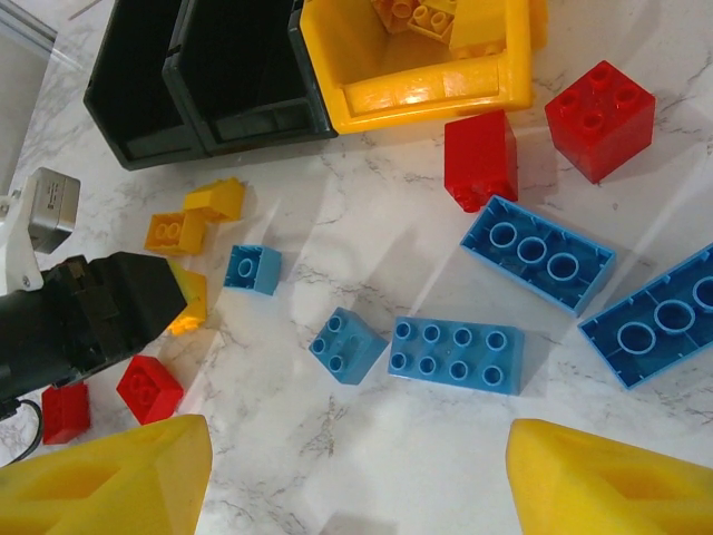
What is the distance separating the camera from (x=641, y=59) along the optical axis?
225 millimetres

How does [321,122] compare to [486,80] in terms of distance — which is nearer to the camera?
[486,80]

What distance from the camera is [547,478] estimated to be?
7.5cm

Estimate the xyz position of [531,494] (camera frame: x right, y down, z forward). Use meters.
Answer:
(0.033, 0.042, 0.082)

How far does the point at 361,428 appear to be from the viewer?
25.0 centimetres

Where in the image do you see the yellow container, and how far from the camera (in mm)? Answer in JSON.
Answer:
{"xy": [423, 84], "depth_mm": 241}

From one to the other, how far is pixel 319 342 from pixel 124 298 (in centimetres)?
12.3

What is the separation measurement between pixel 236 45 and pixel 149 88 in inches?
4.69

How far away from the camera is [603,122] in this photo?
0.185 metres

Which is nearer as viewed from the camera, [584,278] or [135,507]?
[135,507]

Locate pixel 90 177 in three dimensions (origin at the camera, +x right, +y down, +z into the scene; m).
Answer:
(-0.307, -0.108, 0.503)

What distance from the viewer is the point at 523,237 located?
218mm

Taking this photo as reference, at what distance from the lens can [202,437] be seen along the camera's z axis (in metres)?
0.089

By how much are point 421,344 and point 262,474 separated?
0.140 metres

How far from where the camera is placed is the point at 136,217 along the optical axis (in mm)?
429

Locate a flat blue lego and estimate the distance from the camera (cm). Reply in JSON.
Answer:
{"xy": [456, 354], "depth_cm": 21.5}

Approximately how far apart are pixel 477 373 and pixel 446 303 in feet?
0.160

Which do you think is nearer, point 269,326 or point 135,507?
point 135,507

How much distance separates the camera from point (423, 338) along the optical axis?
0.220 meters
